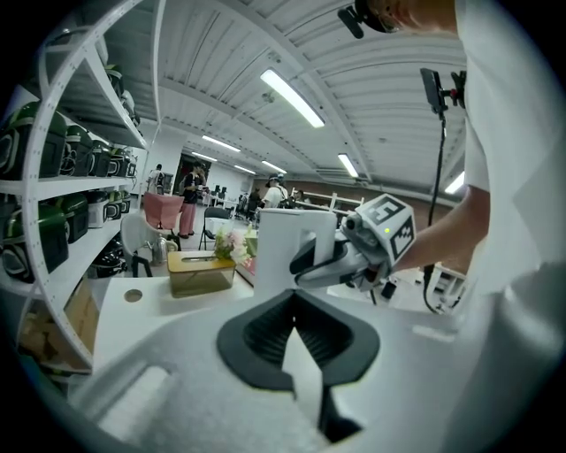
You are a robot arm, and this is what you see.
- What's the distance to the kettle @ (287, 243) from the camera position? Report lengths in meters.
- 0.224m
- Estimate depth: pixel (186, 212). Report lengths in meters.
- 2.229m
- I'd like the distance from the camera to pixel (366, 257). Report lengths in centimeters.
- 16.5cm
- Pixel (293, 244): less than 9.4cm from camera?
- no
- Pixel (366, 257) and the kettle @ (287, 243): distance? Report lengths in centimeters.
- 12.3cm
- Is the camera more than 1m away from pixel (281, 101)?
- yes
